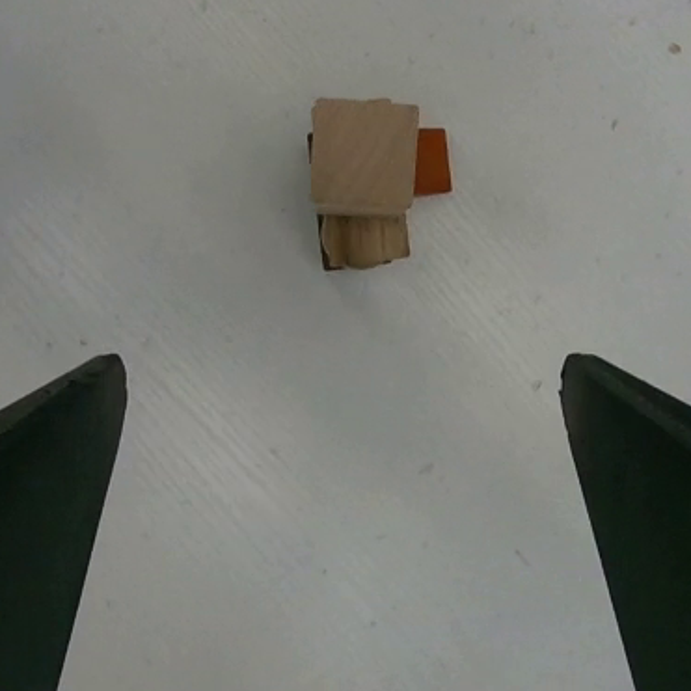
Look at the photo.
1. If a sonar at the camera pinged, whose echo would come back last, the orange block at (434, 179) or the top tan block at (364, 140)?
The orange block
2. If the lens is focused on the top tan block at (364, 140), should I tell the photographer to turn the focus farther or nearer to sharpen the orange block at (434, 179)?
Farther
